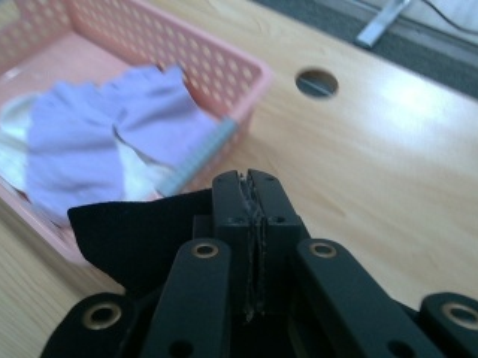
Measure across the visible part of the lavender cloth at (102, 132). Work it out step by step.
Physical span ≈ 16.8 cm
Edges: (25, 178), (182, 86)
Apparent span = √((182 - 25)² + (178 - 86)²) = 182 px
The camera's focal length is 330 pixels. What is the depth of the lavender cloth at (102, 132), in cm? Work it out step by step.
Distance from the camera = focal length · physical span / apparent span = 330 · 16.8 / 182 = 30.5 cm
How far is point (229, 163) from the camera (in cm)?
32.0
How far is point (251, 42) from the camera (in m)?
0.41
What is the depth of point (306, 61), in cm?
39.0
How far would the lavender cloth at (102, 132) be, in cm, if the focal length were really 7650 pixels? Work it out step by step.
Distance from the camera = focal length · physical span / apparent span = 7650 · 16.8 / 182 = 706.2 cm
